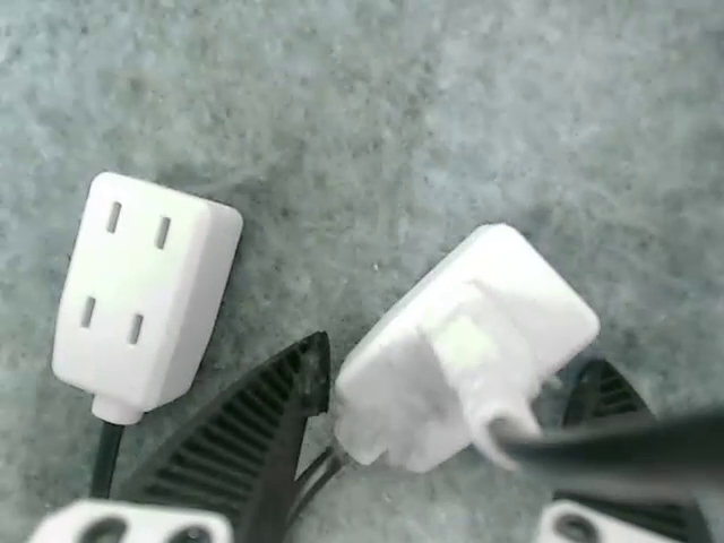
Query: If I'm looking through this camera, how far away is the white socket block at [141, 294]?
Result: The picture puts the white socket block at [141, 294] at a depth of 4.3 inches.
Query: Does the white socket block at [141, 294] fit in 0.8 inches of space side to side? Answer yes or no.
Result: no
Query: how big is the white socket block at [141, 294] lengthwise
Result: Based on the photo, the length of the white socket block at [141, 294] is estimated at 2.3 inches.
